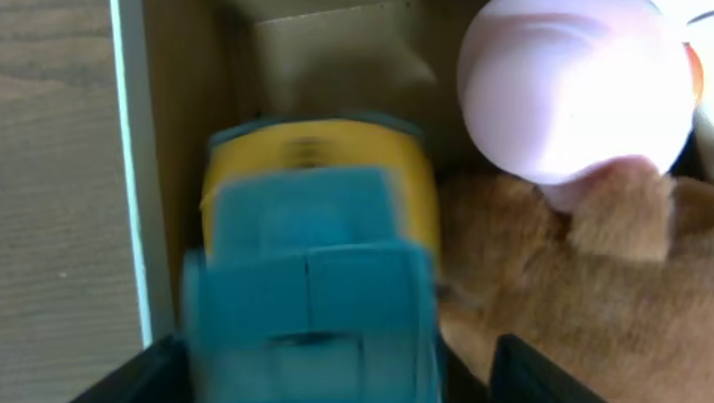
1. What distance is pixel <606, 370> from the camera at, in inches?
4.9 inches
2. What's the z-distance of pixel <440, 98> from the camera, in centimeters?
20.6 centimeters
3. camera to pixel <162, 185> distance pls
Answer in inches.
4.4 inches
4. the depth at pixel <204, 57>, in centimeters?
16.4 centimeters
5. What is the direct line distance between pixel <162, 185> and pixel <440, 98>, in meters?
0.131 meters
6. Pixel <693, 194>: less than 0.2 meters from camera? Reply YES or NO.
YES
